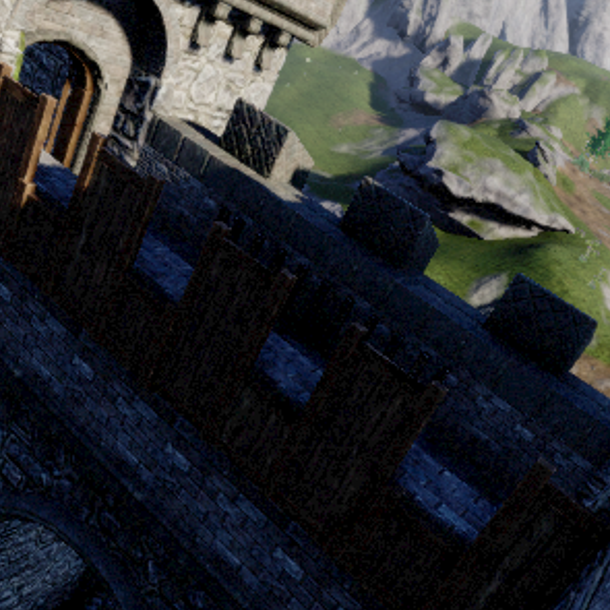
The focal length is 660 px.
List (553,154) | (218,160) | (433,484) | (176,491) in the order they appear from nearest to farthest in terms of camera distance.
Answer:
(433,484)
(176,491)
(218,160)
(553,154)

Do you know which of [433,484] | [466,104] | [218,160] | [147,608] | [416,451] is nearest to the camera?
[433,484]

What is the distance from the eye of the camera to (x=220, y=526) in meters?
7.78

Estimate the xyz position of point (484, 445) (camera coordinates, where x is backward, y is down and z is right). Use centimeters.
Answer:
(-971, 212, 269)

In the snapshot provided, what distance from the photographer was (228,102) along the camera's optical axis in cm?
1415

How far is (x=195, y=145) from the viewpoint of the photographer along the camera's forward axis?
1208 cm

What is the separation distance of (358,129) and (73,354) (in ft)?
244

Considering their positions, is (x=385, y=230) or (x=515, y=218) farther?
(x=515, y=218)

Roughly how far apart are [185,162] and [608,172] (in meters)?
71.6

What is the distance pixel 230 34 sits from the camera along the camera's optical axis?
13103 mm

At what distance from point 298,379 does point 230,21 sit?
8.36m

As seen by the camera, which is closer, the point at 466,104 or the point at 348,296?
the point at 348,296

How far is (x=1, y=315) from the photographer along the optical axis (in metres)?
9.62

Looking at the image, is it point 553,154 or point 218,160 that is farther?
point 553,154

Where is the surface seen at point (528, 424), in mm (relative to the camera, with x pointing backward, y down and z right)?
(-9355, 1741, 3206)

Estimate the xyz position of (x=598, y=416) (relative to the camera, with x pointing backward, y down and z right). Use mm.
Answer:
(-8995, 1561, 4053)

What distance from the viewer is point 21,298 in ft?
30.6

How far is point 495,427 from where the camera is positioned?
31.5 ft

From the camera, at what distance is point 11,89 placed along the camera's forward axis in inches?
338

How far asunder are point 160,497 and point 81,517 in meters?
2.39

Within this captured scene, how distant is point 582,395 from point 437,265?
37588 millimetres

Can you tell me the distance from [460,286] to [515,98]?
1456 inches

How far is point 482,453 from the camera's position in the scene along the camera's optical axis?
974cm
